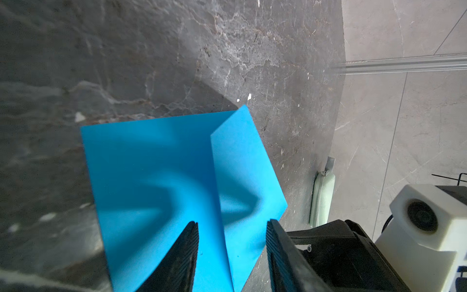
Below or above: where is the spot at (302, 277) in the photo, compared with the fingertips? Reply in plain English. The spot at (302, 277) appears below the fingertips in the photo.
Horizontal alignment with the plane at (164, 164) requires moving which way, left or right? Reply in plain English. For alignment with the plane at (164, 164), the direction of travel is left.
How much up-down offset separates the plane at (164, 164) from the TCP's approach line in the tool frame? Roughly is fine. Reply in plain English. For the arm to point straight at the plane at (164, 164), its up/down shift in the gripper's own frame is 4cm up.
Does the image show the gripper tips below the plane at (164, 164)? Yes.
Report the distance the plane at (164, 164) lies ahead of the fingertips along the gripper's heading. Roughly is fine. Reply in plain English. The along-axis distance from the fingertips to the plane at (164, 164) works out to 1cm.
